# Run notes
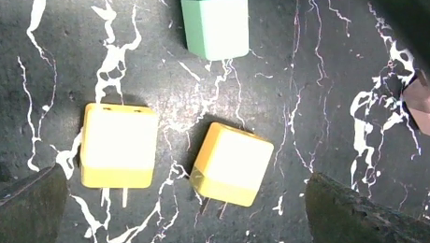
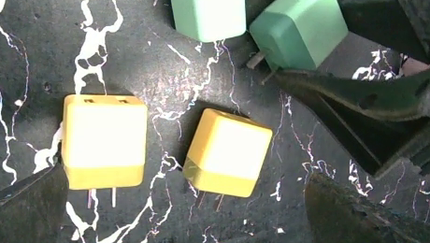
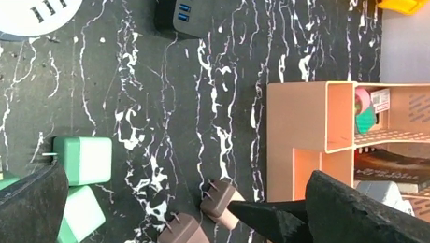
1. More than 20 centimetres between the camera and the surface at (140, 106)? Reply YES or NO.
YES
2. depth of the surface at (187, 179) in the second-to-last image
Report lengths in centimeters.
roughly 25.8 centimetres
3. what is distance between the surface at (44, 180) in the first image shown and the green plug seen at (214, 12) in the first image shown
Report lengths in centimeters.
roughly 12.5 centimetres
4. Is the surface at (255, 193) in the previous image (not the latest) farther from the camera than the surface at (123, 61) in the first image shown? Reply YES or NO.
YES
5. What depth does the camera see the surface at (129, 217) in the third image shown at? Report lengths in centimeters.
roughly 40.4 centimetres
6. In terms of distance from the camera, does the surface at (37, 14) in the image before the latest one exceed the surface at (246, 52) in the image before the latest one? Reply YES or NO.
NO
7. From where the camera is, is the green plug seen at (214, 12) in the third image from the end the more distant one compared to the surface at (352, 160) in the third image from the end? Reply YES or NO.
NO
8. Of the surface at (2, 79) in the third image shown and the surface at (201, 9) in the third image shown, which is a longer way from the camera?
the surface at (201, 9) in the third image shown
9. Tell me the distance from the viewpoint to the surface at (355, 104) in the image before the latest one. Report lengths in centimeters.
roughly 18.2 centimetres
